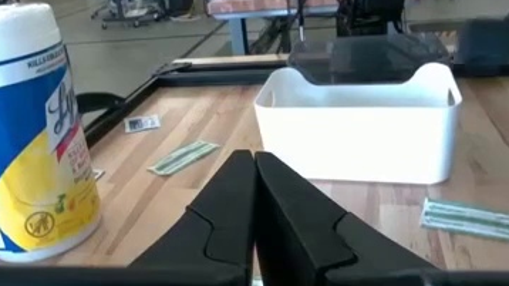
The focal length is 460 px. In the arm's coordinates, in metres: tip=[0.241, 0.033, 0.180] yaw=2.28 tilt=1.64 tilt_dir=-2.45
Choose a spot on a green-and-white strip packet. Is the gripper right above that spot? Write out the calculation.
Green-and-white strip packet: at (449, 215)
Going straight down, the gripper lands: below the picture
Offset right in the picture ~ 0.165 m
Offset up in the picture ~ 0.241 m
Picture right, in the arm's axes = (cos(yaw), sin(yaw)) = (cos(2.28), sin(2.28)) = (-0.651, 0.759)
Picture up, in the arm's axes = (-sin(yaw), cos(yaw)) = (-0.759, -0.651)
Move = offset right * picture right + offset up * picture up = 0.165 * (-0.651, 0.759) + 0.241 * (-0.759, -0.651) = (-0.290, -0.032) m
Target = tip + move = (0.241, 0.033) + (-0.290, -0.032) = (-0.049, 0.001) m
Length of the move = sqrt((-0.290)**2 + (-0.032)**2) = 0.292 m
Lined up (within 0.02 m)? 0.292 >= 0.02, so no
